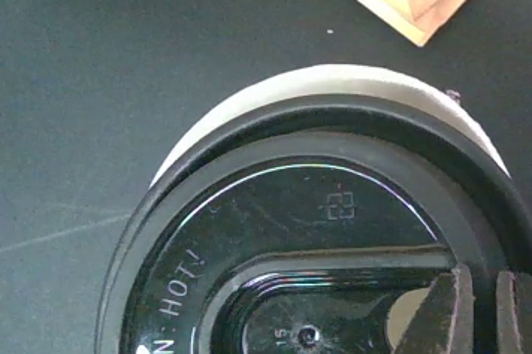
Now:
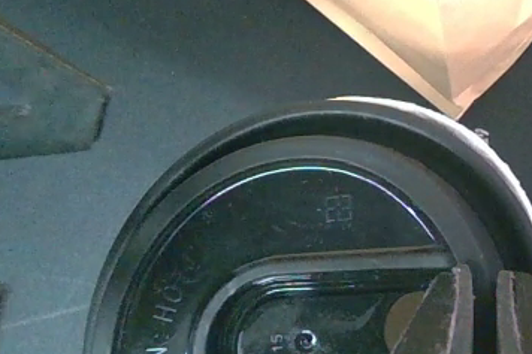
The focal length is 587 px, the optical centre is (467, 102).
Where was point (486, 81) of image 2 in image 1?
[448, 6]
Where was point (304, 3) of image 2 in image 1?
out of view
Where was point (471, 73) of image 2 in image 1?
out of view
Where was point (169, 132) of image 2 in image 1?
[151, 68]
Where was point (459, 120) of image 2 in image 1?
[425, 48]
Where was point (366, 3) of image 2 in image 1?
out of view
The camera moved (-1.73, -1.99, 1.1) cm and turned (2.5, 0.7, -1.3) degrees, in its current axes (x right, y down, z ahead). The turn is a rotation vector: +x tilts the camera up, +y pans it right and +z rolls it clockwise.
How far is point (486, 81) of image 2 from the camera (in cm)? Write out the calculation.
Match in image 1: (448, 6)
Lens distortion: small
Without the rotation = (448, 6) rotated by (-2.5, -0.7, 1.3) degrees = (443, 32)
Shift in y = 32 - 81 = -49 px
Pixels from centre = 32 - 102 = -70 px
Depth = (focal length × move down - pixels from centre × move ahead) / shift = (587 × (-1.99) - (-70) × 1.1) / (-49) = (-1168.13 - (-77)) / (-49) = -1091.13 / (-49) = 22.3 cm
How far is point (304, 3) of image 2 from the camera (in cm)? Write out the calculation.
Match in image 1: out of view, so can't triangulate
Estimated depth ≈ 26.6 cm
